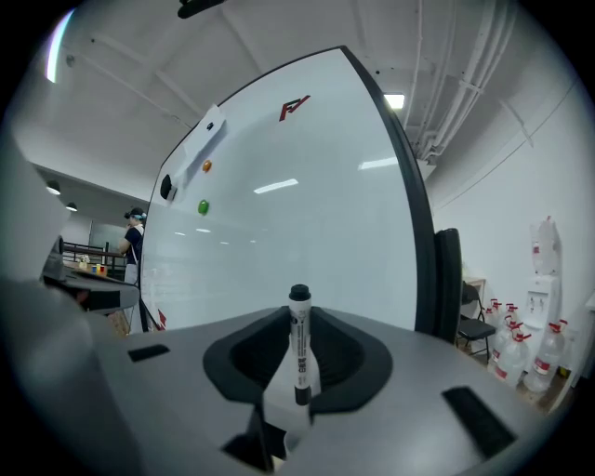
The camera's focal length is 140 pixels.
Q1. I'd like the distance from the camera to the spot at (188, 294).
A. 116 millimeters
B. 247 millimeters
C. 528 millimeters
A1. B.

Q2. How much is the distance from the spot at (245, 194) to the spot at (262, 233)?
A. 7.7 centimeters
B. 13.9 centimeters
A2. A.

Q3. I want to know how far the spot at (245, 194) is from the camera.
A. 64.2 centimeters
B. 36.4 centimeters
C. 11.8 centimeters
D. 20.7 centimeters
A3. D.

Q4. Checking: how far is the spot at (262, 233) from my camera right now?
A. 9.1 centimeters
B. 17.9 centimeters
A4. B.

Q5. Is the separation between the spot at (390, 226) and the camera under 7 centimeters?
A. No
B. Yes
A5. A.

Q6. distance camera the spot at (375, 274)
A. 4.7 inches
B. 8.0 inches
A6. A.

